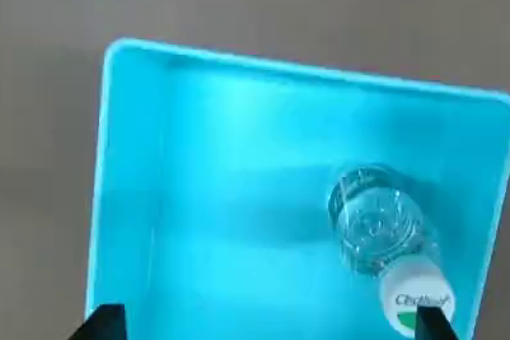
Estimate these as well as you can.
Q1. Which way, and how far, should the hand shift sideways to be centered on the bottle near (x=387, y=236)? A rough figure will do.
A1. right 6 cm

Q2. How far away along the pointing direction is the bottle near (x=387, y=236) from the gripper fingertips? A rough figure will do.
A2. 14 cm

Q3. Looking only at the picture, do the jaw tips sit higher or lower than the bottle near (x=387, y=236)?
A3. lower

